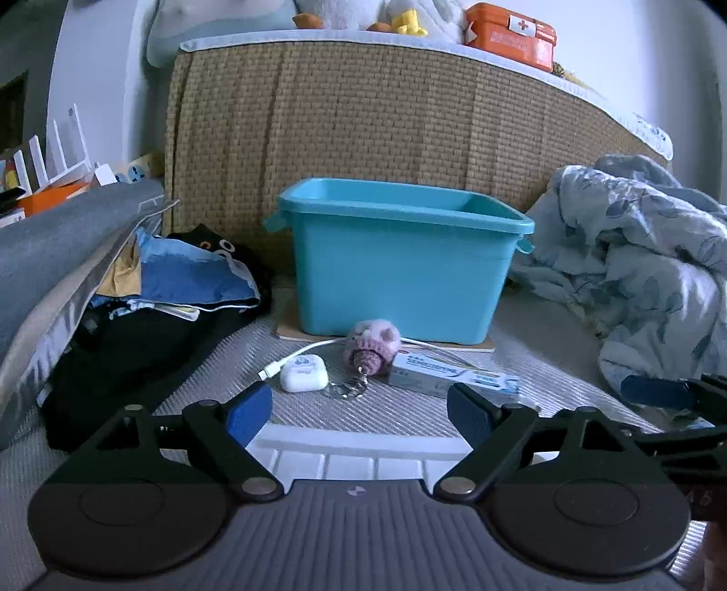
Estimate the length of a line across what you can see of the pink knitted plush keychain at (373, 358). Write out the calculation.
Physical span ≈ 4.4 cm
Edges: (344, 357), (392, 360)
Span in the image = √((392 - 344)² + (360 - 357)²) = 48 px
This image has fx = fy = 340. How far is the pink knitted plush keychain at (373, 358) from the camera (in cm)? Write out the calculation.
Depth = focal length · physical span / span in the image = 340 · 4.4 / 48 = 31.2 cm
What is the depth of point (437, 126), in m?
0.508
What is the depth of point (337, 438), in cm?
22.4
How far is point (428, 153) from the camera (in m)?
0.522
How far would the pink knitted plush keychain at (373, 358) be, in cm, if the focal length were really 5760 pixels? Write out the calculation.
Depth = focal length · physical span / span in the image = 5760 · 4.4 / 48 = 528.0 cm
